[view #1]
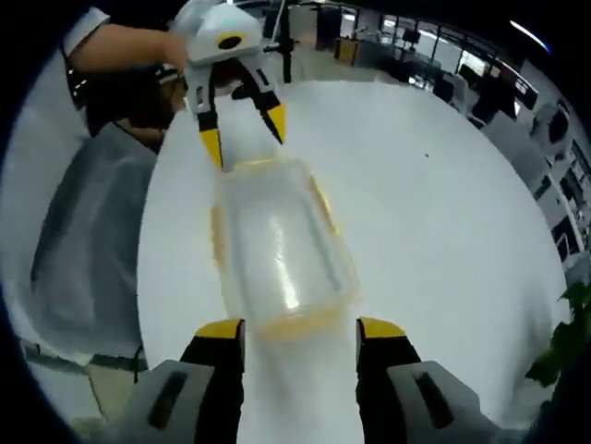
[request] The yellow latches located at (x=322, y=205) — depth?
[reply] Approximately 27.3 cm
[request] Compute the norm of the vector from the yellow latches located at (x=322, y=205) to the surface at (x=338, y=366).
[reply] Approximately 20.7 cm
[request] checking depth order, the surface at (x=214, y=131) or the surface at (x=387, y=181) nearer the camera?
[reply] The surface at (x=214, y=131)
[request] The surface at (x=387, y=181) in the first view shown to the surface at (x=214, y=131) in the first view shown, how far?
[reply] Approximately 27.2 cm
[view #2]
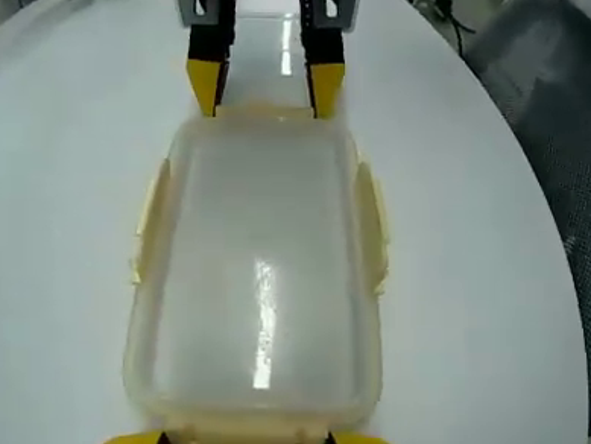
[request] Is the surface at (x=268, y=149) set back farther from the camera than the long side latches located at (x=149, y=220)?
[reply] Yes
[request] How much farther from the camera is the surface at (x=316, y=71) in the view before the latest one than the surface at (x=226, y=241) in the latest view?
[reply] 256.7 cm
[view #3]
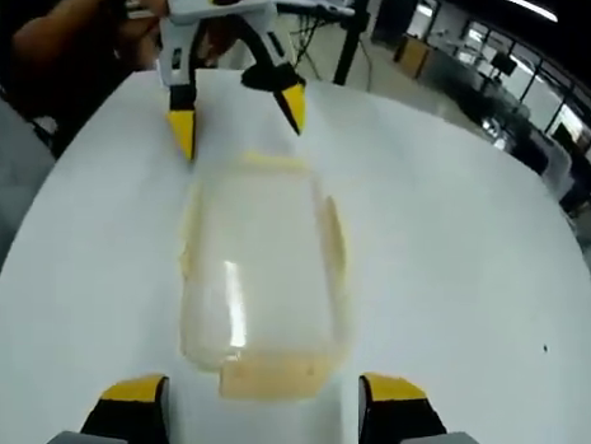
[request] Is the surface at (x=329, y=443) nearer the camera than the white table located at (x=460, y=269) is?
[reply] Yes
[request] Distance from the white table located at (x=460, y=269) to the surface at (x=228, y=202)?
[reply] Approximately 23.6 cm
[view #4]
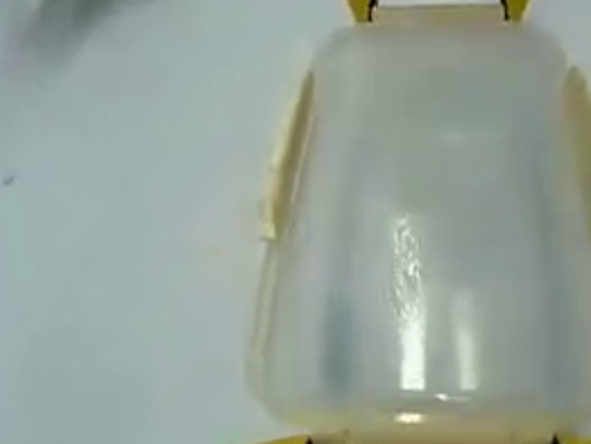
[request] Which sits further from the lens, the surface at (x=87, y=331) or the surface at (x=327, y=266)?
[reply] The surface at (x=87, y=331)
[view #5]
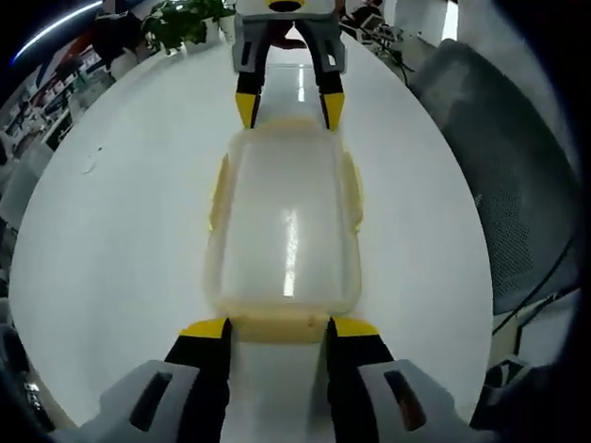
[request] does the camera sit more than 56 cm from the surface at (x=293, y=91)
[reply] No
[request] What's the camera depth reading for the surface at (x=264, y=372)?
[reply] Approximately 10.7 cm
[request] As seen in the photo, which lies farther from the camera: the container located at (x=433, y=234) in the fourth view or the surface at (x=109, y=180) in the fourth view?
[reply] The surface at (x=109, y=180) in the fourth view
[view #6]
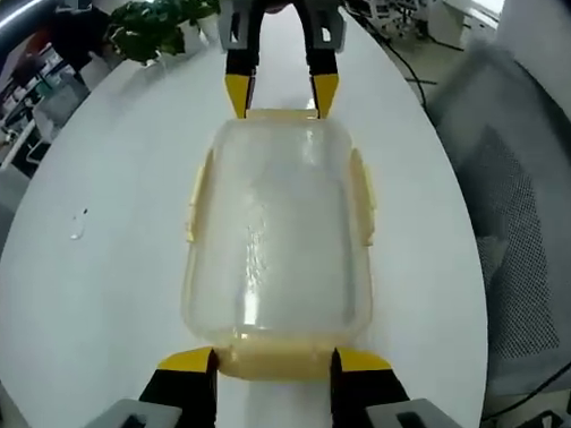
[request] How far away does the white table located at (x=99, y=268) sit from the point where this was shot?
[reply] Approximately 27.1 cm
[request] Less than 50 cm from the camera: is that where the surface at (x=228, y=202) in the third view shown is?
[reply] Yes
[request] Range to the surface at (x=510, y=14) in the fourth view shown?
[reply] Approximately 18.3 cm
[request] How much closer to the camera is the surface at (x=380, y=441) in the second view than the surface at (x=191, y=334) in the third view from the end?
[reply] 16.8 cm
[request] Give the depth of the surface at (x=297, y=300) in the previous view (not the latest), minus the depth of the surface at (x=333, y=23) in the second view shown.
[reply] -3.5 cm
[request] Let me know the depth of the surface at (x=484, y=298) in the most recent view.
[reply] Approximately 17.5 cm
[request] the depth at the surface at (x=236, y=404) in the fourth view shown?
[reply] Approximately 22.6 cm
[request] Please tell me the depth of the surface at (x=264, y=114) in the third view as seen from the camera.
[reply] Approximately 32.6 cm
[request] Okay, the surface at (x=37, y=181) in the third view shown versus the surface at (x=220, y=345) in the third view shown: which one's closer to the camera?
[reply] The surface at (x=220, y=345) in the third view shown
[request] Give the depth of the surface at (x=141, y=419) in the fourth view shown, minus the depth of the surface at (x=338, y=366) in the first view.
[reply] 7.4 cm
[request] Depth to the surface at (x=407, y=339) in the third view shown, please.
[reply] Approximately 17.7 cm
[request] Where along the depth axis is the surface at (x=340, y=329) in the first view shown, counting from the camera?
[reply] Approximately 19.0 cm
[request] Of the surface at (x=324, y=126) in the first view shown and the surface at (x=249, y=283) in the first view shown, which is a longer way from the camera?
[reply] The surface at (x=324, y=126) in the first view shown
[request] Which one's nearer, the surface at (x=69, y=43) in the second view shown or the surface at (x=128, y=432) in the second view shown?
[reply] The surface at (x=128, y=432) in the second view shown
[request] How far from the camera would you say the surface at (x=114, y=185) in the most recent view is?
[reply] Approximately 35.4 cm
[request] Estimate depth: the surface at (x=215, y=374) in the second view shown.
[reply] Approximately 12.1 cm
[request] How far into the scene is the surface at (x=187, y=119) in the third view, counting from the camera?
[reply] Approximately 20.4 cm
